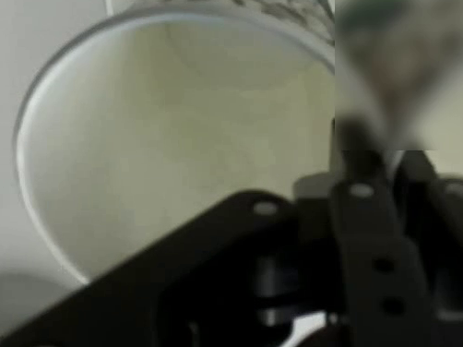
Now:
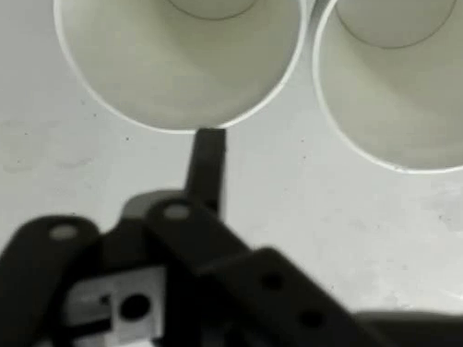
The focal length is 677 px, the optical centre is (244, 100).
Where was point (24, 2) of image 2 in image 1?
[64, 11]
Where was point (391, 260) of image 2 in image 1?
hidden
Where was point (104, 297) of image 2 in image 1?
on the gripper
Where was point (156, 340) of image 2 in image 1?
on the gripper
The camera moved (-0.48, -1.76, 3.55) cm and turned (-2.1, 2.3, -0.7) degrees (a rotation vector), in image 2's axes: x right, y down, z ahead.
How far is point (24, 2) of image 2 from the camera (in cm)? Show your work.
Match in image 1: (64, 11)
Lens distortion: small
With the camera's turn undone = (64, 11) rotated by (2.1, -2.3, 0.7) degrees = (35, -18)
Disparity in y = -18 - 2 = -20 px
Pixels from centre = -18 - 100 = -118 px
Depth = (focal length * move down - pixels from centre * move ahead) / disparity = (677 * (-1.76) - (-118) * 3.55) / (-20) = (-1191.52 - (-418.9)) / (-20) = -772.62 / (-20) = 38.6 cm
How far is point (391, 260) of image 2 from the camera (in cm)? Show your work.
Match in image 1: hidden, so can't triangulate
Depth: about 42.9 cm
